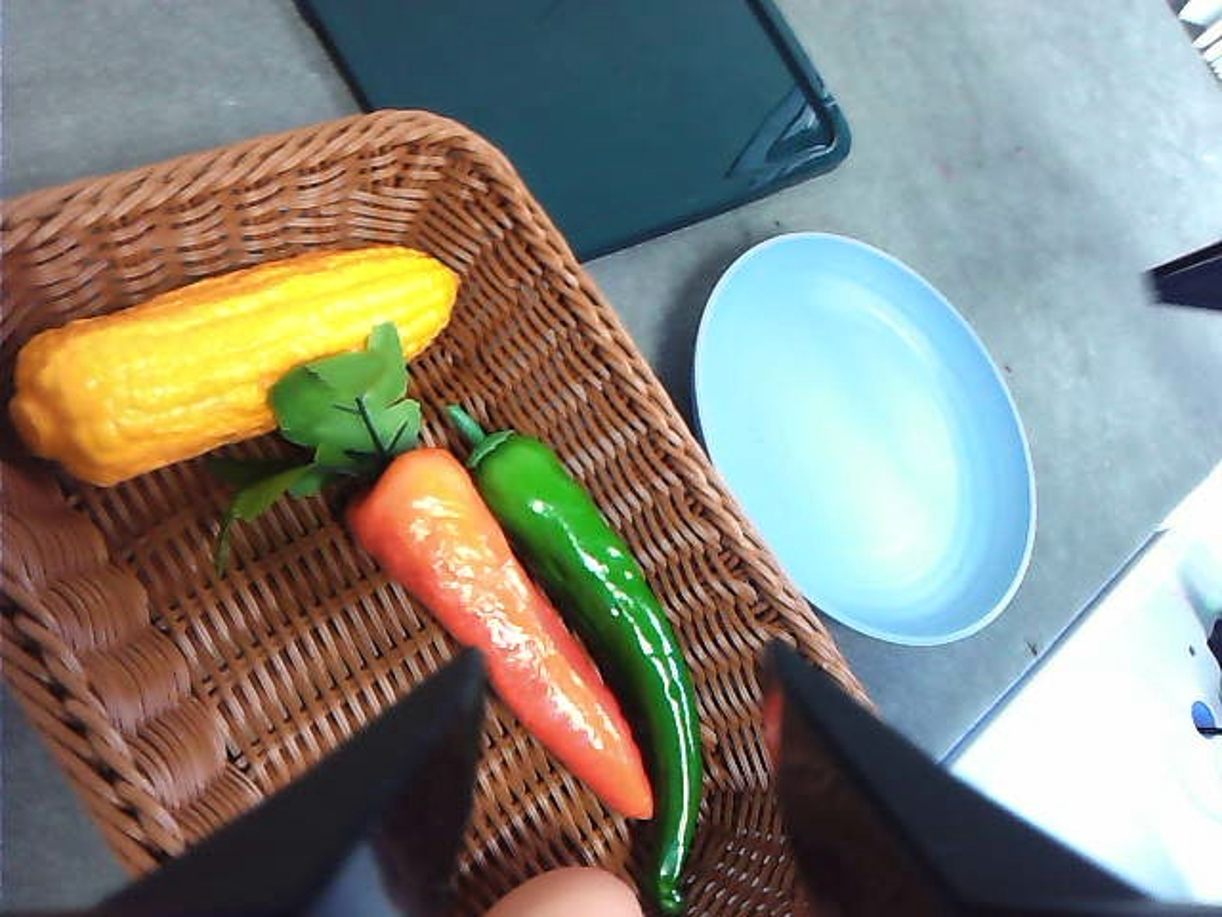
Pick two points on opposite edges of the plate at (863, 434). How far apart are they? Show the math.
Actual span ~ 20.6 cm
Edge pixels: (746, 252), (991, 619)
Span in the image = sqrt((991 - 746)**2 + (619 - 252)**2) = 441 px
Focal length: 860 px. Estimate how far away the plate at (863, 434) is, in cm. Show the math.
Distance from the camera = focal length * actual span / span in the image = 860 * 20.6 / 441 = 40.2 cm
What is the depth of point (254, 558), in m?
0.274
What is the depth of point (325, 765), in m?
0.090
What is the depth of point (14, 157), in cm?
28.6
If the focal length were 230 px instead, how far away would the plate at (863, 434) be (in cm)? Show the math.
Distance from the camera = focal length * actual span / span in the image = 230 * 20.6 / 441 = 10.7 cm
